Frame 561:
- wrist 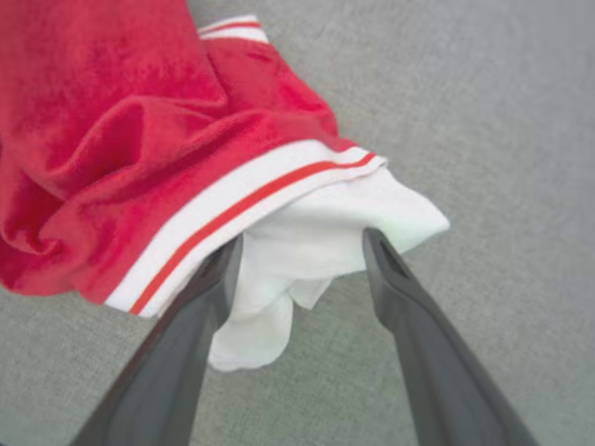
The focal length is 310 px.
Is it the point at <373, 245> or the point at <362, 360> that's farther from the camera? The point at <362, 360> is more distant.
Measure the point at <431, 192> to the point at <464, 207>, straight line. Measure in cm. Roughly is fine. My estimate is 2 centimeters.
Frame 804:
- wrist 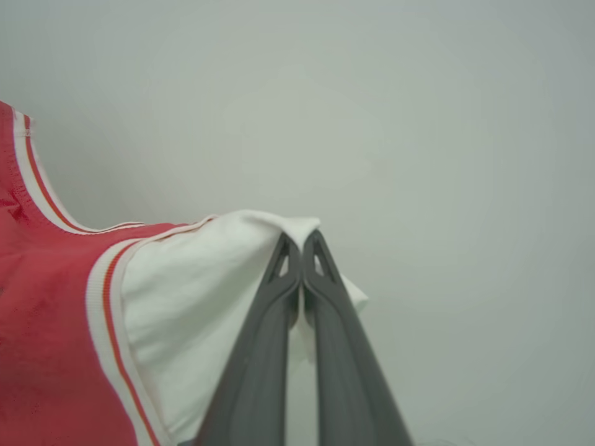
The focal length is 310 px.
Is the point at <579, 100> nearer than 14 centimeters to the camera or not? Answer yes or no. no
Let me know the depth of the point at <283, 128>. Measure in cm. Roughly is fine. I'd say 34 centimeters.
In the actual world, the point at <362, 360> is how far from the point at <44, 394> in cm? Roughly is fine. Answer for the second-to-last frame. They're about 15 centimeters apart.
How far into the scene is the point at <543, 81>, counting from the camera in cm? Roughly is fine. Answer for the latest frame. Somewhere near 30 centimeters.
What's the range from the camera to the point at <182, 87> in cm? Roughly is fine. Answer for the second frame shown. Estimated at 34 centimeters.
